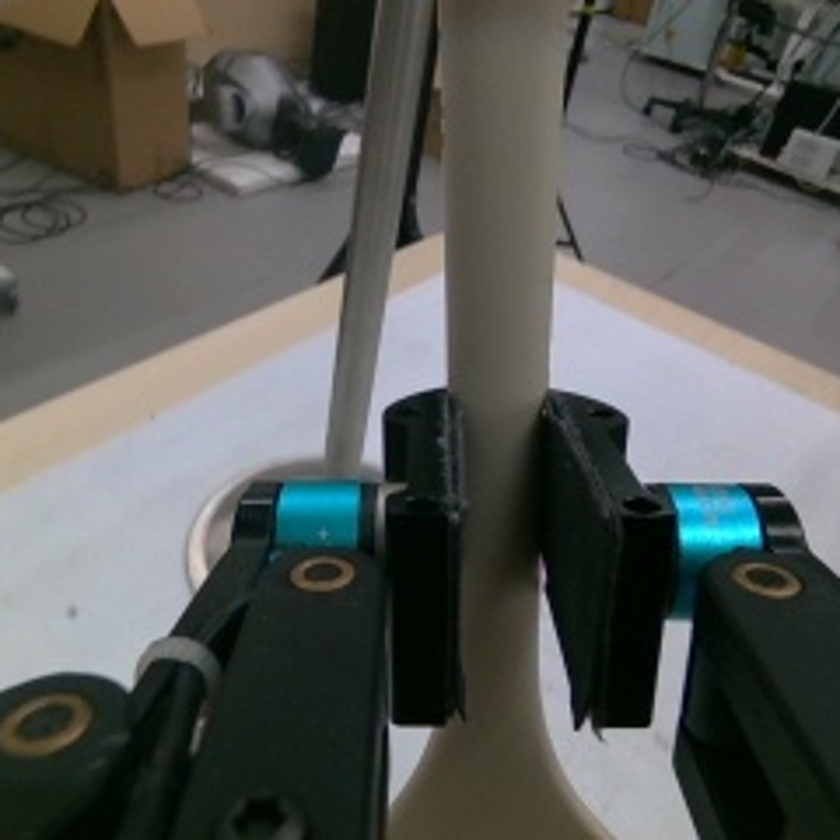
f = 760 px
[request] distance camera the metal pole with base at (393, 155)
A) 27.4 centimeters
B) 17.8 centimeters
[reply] A) 27.4 centimeters
